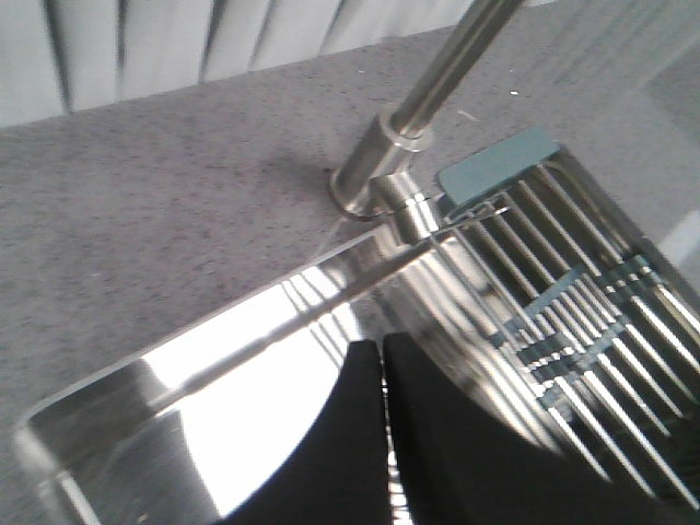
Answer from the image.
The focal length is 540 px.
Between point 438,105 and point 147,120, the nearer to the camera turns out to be point 438,105.
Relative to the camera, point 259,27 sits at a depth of 417 millimetres.
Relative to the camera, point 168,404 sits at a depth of 332 millimetres.
